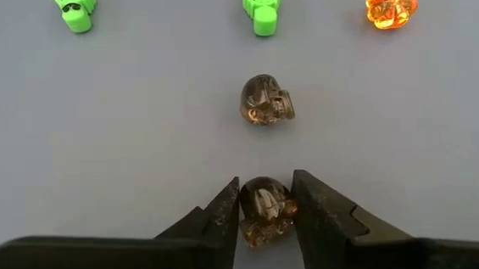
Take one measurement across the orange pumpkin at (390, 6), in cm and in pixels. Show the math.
Actual size ≈ 2.3 cm
Edge pixels: (366, 6), (417, 6)
Apparent size = 417 − 366 = 51 px
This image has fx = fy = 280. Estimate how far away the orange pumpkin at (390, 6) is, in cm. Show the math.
Distance = focal length × actual size / apparent size = 280 × 2.3 / 51 = 12.6 cm
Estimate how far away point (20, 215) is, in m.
0.113
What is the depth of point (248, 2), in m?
0.139
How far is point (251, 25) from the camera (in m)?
0.144
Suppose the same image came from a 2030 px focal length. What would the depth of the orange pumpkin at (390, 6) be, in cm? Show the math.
Distance = focal length × actual size / apparent size = 2030 × 2.3 / 51 = 91.5 cm
